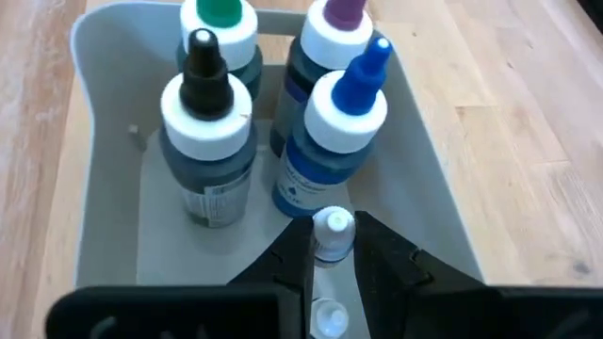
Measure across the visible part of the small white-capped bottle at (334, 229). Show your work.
Physical size ≈ 1.9 cm
Edges: (333, 206), (336, 263)
Apparent size = √((336 - 333)² + (263 - 206)²) = 57 px
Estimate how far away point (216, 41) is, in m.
0.08
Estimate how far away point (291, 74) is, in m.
0.14
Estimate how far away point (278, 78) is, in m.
0.18
